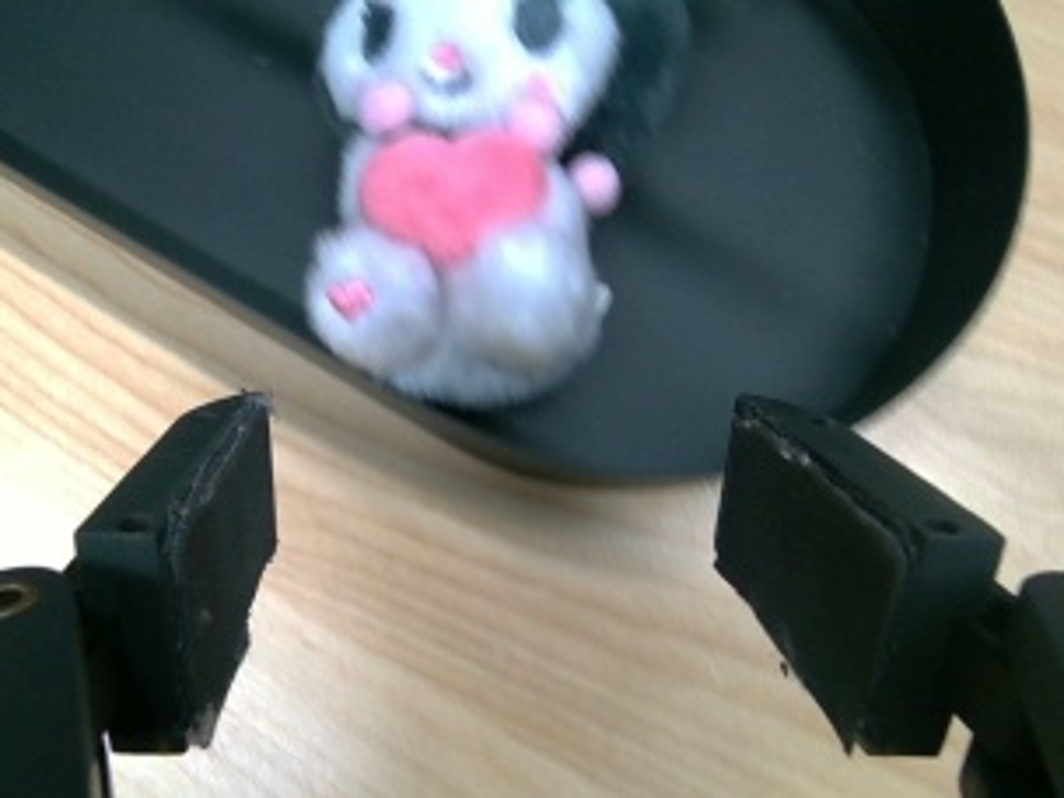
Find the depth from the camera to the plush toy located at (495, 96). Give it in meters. Close to 0.134 m.
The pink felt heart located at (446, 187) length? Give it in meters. Looks like 0.031 m.
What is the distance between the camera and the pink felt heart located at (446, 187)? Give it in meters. It's about 0.127 m away.
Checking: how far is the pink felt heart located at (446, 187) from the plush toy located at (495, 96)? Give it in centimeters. 2.2 cm
